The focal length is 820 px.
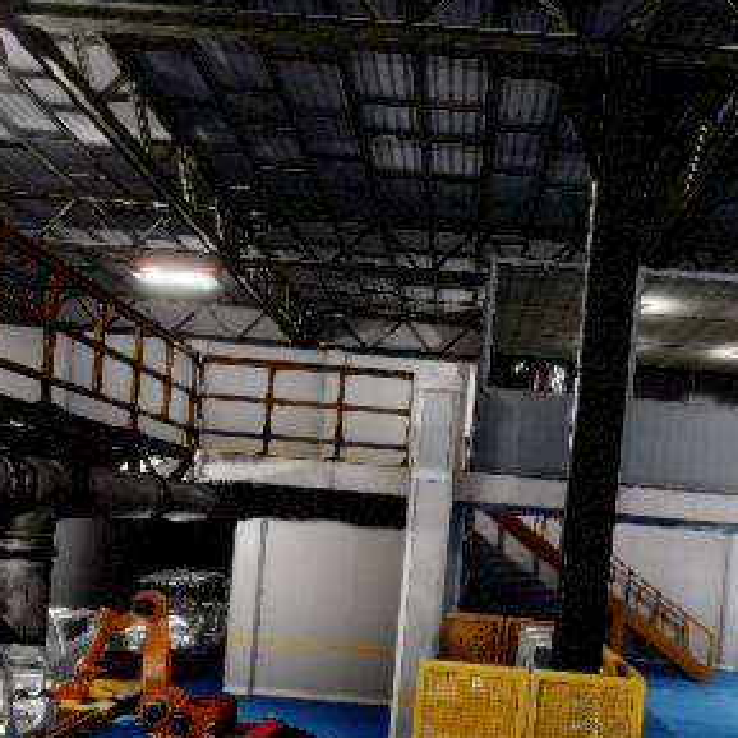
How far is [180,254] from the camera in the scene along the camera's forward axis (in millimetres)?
16741

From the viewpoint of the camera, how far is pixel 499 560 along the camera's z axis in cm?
2231

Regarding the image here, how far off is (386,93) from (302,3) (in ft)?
6.49

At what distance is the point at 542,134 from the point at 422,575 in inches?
257

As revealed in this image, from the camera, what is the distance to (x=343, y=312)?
24.1 meters

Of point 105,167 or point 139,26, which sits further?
point 105,167

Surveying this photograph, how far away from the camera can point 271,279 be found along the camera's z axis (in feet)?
65.4

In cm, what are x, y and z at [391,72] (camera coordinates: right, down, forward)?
(37, -364, 1161)

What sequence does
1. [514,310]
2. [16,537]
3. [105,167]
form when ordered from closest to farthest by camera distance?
[16,537]
[514,310]
[105,167]

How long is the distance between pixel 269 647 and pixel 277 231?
859cm

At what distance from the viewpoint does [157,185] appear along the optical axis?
42.9ft

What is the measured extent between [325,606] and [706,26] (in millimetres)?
10451

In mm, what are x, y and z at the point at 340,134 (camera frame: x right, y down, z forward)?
(-346, -3360, 13490)

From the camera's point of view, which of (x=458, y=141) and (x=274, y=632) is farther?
(x=274, y=632)

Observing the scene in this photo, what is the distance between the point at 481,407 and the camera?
11406 millimetres

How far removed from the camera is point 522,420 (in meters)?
11.3

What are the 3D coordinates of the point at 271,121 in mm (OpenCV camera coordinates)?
(-1358, -3476, 13382)

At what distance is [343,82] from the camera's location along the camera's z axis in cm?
1187

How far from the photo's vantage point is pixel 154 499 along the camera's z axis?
8.70 metres

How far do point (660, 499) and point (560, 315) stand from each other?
4.21m

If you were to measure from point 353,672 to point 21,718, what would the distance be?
19.8ft

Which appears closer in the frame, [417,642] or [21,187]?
[417,642]

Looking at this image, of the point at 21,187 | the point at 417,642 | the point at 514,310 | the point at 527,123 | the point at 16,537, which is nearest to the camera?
the point at 16,537
